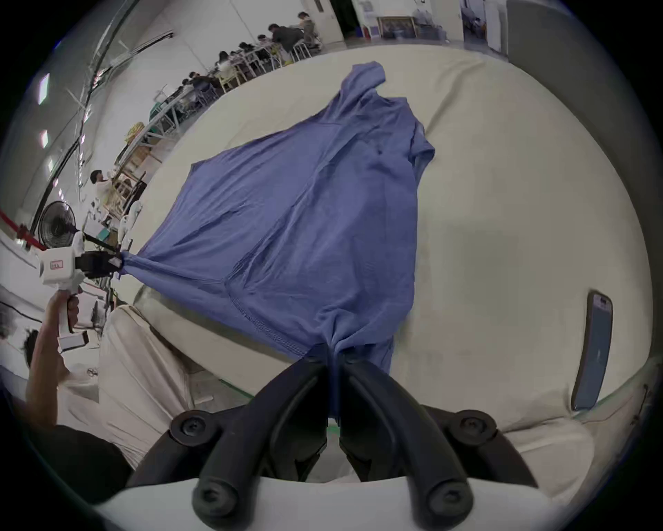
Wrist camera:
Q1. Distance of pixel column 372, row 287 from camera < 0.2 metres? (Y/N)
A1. Y

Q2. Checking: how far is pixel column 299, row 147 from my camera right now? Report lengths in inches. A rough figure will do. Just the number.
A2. 9

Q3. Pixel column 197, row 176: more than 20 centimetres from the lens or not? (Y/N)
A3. Y

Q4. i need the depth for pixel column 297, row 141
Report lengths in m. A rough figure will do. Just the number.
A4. 0.24

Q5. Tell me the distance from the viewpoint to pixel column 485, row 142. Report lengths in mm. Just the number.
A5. 206

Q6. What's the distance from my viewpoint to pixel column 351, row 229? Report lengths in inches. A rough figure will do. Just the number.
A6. 6

